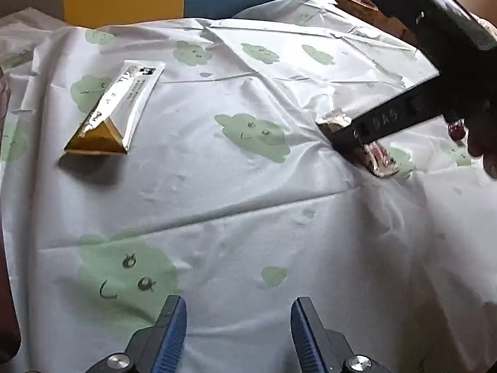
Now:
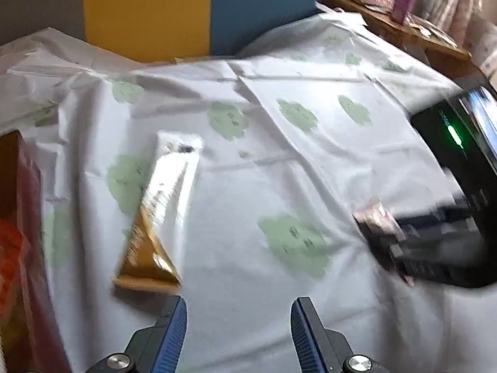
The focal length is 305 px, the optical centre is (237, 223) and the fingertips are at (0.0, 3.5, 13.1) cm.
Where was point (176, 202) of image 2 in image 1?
[134, 100]
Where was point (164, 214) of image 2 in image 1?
[120, 105]
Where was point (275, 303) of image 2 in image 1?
[232, 178]
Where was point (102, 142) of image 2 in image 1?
[71, 67]
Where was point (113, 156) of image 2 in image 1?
[80, 76]
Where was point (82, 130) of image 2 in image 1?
[54, 61]
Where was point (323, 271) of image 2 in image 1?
[284, 158]
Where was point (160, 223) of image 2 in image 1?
[115, 111]
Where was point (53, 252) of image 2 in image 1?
[10, 148]
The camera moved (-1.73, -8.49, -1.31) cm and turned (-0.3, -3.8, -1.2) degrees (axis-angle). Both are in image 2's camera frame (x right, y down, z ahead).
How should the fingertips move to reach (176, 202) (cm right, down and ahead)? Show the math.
Match in image 1: (134, 100)
Lens distortion: too large to triangulate
Estimated depth ≈ 23.6 cm
Right of the camera = (x - centre x) × depth / focal length = (176 - 237) × 23.6 / 305 = -4.7 cm
Down from the camera = (y - centre y) × depth / focal length = (202 - 223) × 23.6 / 305 = -1.6 cm
Offset = (right, down, depth) - fingertips = (-4.7, -1.6, 23.6) - (0.0, 3.5, 13.1) = (-4.7, -5.1, 10.5) cm
Between the fingers? no
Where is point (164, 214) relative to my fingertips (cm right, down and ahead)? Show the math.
Match in image 1: (120, 105)
Lens distortion: too large to triangulate
Estimated depth ≈ 22.4 cm
Right of the camera = (x - centre x) × depth / focal length = (164 - 237) × 22.4 / 305 = -5.4 cm
Down from the camera = (y - centre y) × depth / focal length = (214 - 223) × 22.4 / 305 = -0.7 cm
Offset = (right, down, depth) - fingertips = (-5.4, -0.7, 22.4) - (0.0, 3.5, 13.1) = (-5.4, -4.2, 9.3) cm
Between the fingers? no
